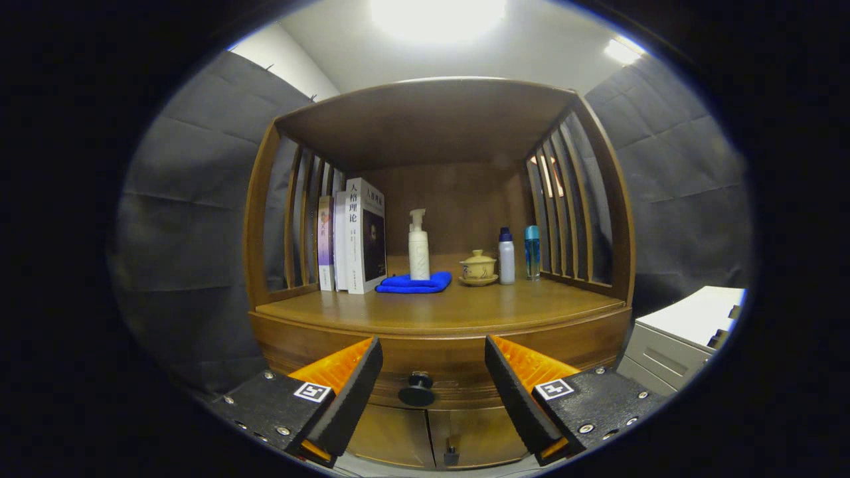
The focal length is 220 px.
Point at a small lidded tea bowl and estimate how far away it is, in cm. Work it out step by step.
Position in the image: (477, 268)
Edge pixels: (462, 268), (495, 268)
Span in the image = 495 - 462 = 33 px
True span ≈ 7.0 cm
Distance = focal length * true span / span in the image = 220 * 7.0 / 33 = 46.7 cm
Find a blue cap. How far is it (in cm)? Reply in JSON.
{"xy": [506, 236], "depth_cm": 44.9}
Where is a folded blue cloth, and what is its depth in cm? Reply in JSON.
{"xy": [415, 283], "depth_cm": 41.9}
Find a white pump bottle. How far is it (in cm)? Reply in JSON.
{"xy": [418, 246], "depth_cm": 46.6}
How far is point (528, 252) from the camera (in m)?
0.471
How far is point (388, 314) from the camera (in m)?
0.275
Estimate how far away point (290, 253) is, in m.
0.351
